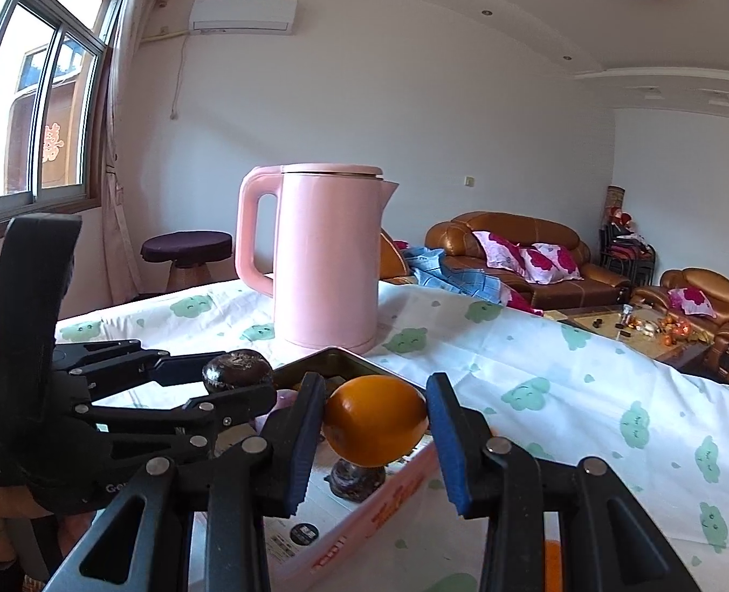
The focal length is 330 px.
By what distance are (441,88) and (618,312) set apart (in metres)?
2.29

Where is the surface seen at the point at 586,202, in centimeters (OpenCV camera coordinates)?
(278.6, -117.5, 335.7)

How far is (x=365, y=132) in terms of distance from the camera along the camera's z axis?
2380 mm

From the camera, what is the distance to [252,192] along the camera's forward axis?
1.259 feet

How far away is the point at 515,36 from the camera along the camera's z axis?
93.51 inches

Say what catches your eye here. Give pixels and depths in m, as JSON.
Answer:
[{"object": "orange", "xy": [375, 419], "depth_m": 0.107}, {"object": "pink box", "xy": [370, 513], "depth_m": 0.163}]

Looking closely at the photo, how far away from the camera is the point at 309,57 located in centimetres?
203.5

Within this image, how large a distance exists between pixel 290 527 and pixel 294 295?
0.27 meters

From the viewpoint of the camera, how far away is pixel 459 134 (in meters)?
2.62

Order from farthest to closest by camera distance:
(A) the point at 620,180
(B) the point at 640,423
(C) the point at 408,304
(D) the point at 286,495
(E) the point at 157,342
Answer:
(A) the point at 620,180, (C) the point at 408,304, (E) the point at 157,342, (B) the point at 640,423, (D) the point at 286,495

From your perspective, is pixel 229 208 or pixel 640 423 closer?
pixel 640 423

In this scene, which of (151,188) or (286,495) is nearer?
(286,495)

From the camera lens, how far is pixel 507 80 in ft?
8.46

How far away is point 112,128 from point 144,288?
1210 millimetres

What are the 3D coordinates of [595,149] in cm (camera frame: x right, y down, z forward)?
(295.4, -189.5, 319.0)

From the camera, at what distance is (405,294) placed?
0.50m

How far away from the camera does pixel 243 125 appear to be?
207.1 centimetres

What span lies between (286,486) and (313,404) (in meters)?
0.04
